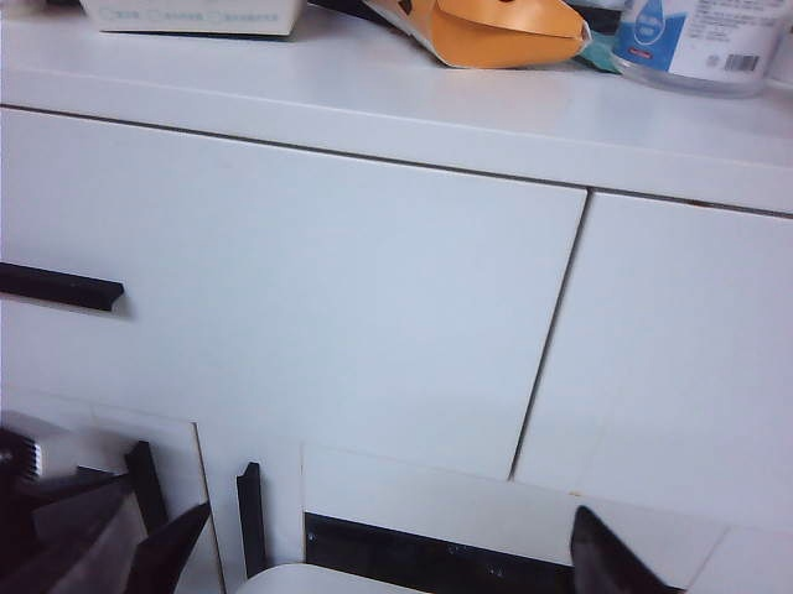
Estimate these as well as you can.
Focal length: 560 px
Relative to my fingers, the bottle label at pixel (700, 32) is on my right.
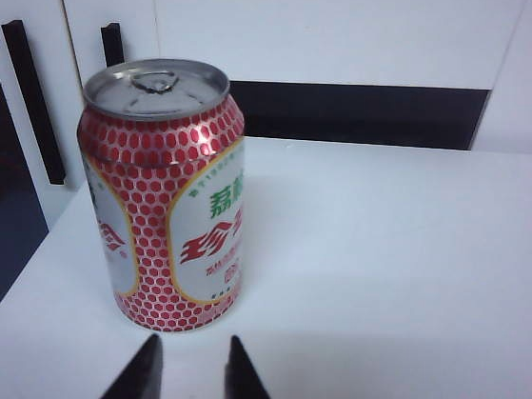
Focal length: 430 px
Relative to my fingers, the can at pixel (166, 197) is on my left.
